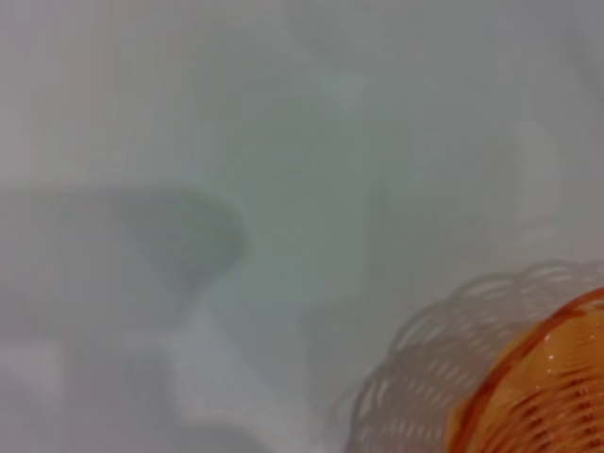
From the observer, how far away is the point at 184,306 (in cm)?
19.8

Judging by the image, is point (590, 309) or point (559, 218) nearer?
point (590, 309)

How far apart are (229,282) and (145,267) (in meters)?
0.029

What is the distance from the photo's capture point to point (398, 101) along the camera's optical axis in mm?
237

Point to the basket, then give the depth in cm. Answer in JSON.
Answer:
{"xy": [543, 383], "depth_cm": 20.6}

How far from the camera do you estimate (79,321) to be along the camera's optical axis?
7.43 inches

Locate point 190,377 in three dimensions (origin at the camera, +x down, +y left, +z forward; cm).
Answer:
(5.0, 3.5, 19.3)

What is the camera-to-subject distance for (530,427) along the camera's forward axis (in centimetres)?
20.3

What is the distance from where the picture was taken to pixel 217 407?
0.193 m

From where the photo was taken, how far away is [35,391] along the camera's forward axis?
0.181 meters

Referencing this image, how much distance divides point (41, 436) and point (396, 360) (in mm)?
121

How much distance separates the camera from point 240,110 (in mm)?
219

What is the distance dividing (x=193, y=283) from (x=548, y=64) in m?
0.184

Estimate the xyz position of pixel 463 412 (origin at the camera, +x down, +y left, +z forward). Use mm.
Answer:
(55, -50, 173)

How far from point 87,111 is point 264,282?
0.286ft

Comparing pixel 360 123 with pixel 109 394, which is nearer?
pixel 109 394

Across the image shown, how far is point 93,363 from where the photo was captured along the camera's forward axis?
0.187 meters
